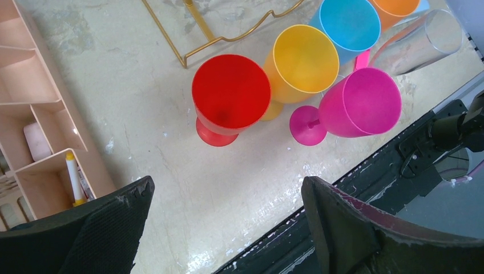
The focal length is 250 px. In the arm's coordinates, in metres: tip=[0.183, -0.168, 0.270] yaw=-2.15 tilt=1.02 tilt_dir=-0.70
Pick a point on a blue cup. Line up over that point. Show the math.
Blue cup: pixel (345, 18)
Going straight down, the gripper lands at: (207, 182)
Gap right in the picture ≈ 0.173 m
Gap up in the picture ≈ 0.225 m
Picture right, in the arm's axes = (cos(yaw), sin(yaw)) = (cos(-2.15), sin(-2.15)) = (-0.547, -0.837)
Picture up, in the arm's axes = (-sin(yaw), cos(yaw)) = (0.837, -0.547)
Move = gap right × picture right + gap up × picture up = 0.173 × (-0.547, -0.837) + 0.225 × (0.837, -0.547) = (0.094, -0.268) m
New position = tip + move = (0.183, -0.168) + (0.094, -0.268) = (0.277, -0.436) m
Distance to move = √(0.094² + (-0.268)²) = 0.284 m
Already lined up (within 0.02 m)? 0.284 ≥ 0.02, so no
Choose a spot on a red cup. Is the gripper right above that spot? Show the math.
Red cup: pixel (230, 85)
Going straight down, the gripper lands at: (207, 182)
Gap right in the picture ≈ 0.018 m
Gap up in the picture ≈ 0.119 m
Picture right, in the arm's axes = (cos(yaw), sin(yaw)) = (cos(-2.15), sin(-2.15)) = (-0.547, -0.837)
Picture up, in the arm's axes = (-sin(yaw), cos(yaw)) = (0.837, -0.547)
Move = gap right × picture right + gap up × picture up = 0.018 × (-0.547, -0.837) + 0.119 × (0.837, -0.547) = (0.090, -0.080) m
New position = tip + move = (0.183, -0.168) + (0.090, -0.080) = (0.273, -0.248) m
Distance to move = √(0.090² + (-0.080)²) = 0.120 m
Lined up (within 0.02 m)? 0.120 ≥ 0.02, so no
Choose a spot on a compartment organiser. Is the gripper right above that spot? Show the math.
Compartment organiser: pixel (25, 84)
Going straight down, the gripper lands at: (207, 182)
Gap right in the picture ≈ -0.260 m
Gap up in the picture ≈ 0.132 m
Picture right, in the arm's axes = (cos(yaw), sin(yaw)) = (cos(-2.15), sin(-2.15)) = (-0.547, -0.837)
Picture up, in the arm's axes = (-sin(yaw), cos(yaw)) = (0.837, -0.547)
Move = gap right × picture right + gap up × picture up = -0.260 × (-0.547, -0.837) + 0.132 × (0.837, -0.547) = (0.253, 0.145) m
New position = tip + move = (0.183, -0.168) + (0.253, 0.145) = (0.436, -0.023) m
Distance to move = √(0.253² + 0.145²) = 0.292 m
Lined up (within 0.02 m)? 0.292 ≥ 0.02, so no
